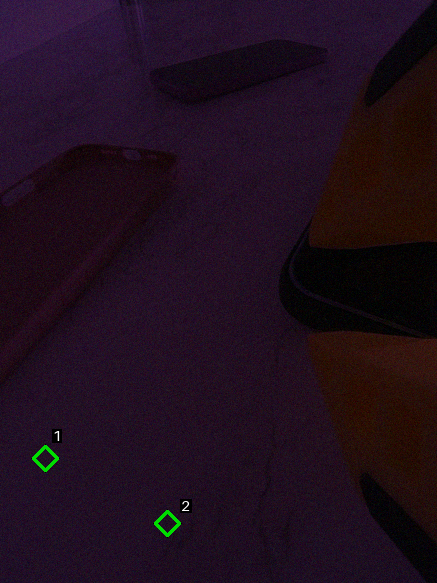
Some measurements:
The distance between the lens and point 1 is 95 mm.
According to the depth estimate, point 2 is 82 mm from the camera.
